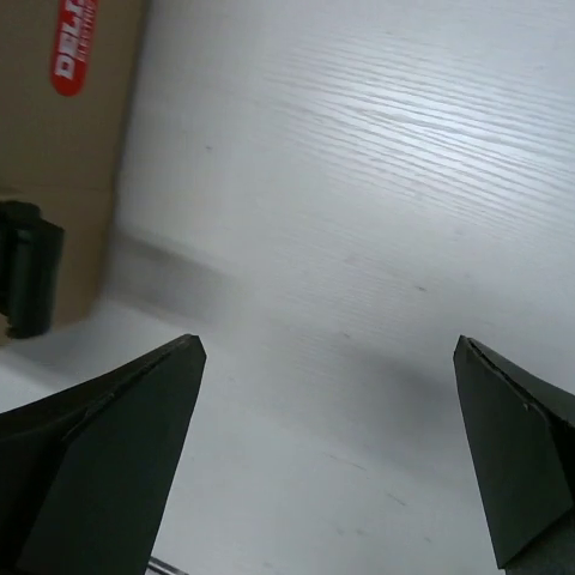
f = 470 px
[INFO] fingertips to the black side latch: 15cm
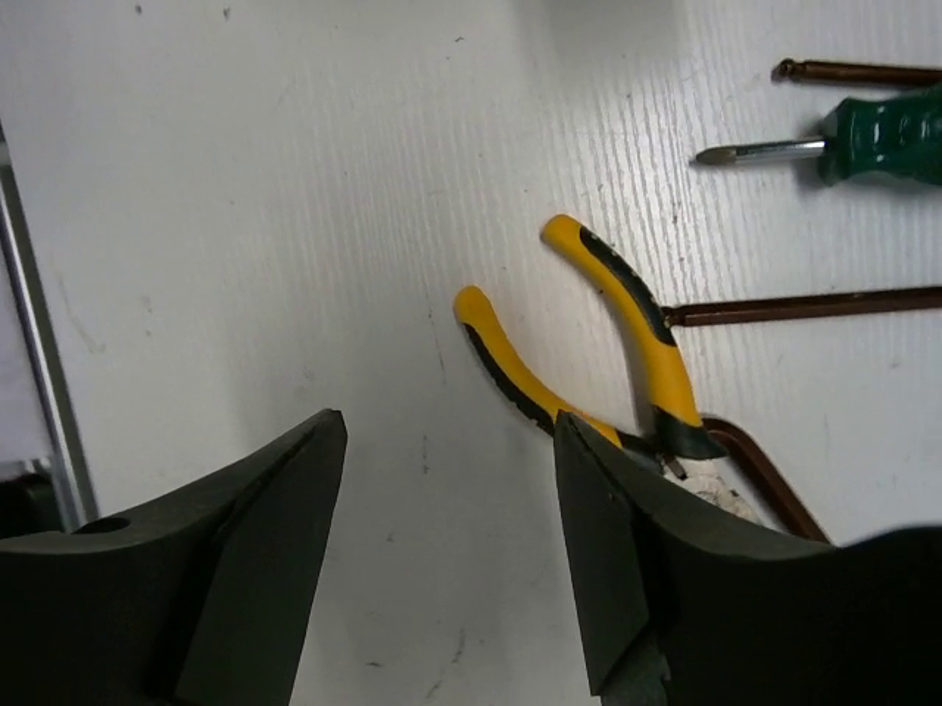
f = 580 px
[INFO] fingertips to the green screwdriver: 16cm
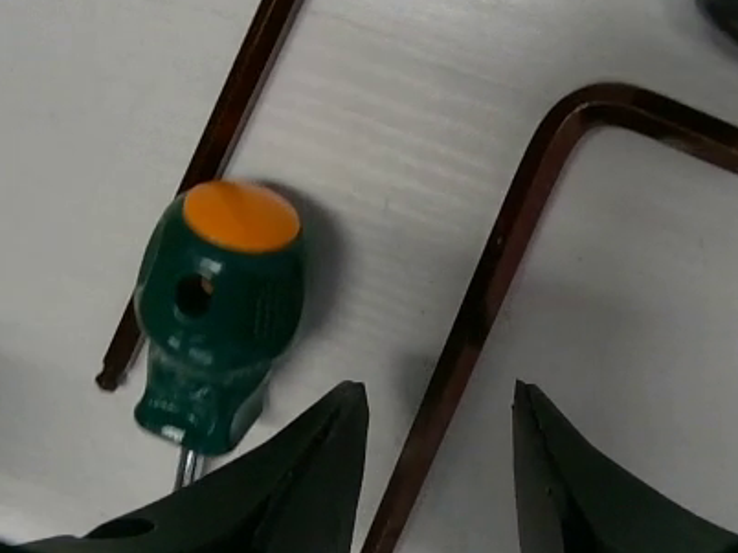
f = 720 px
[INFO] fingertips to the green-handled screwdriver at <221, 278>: 5cm
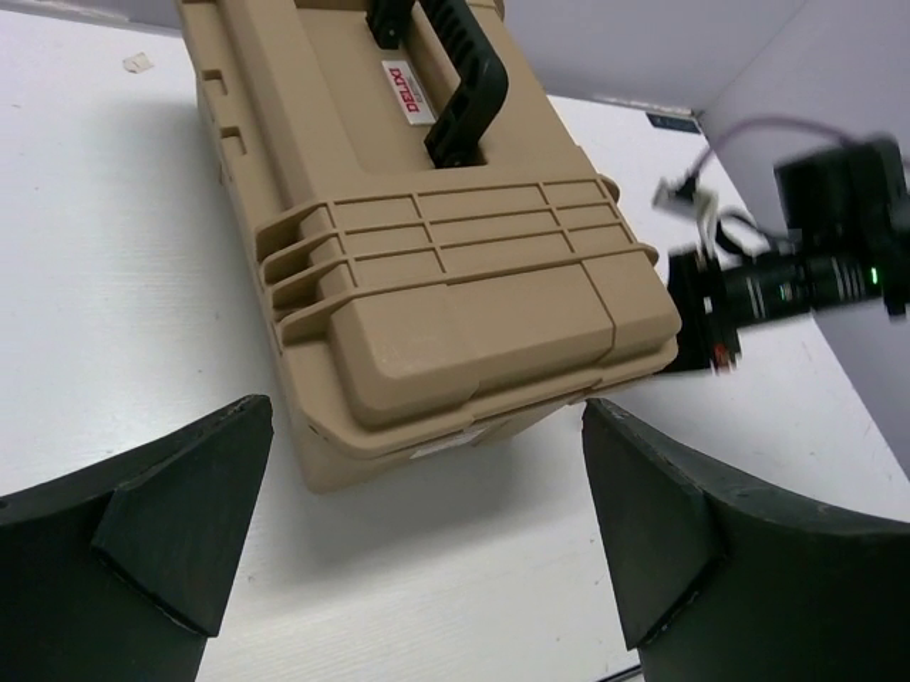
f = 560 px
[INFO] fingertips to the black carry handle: 22cm
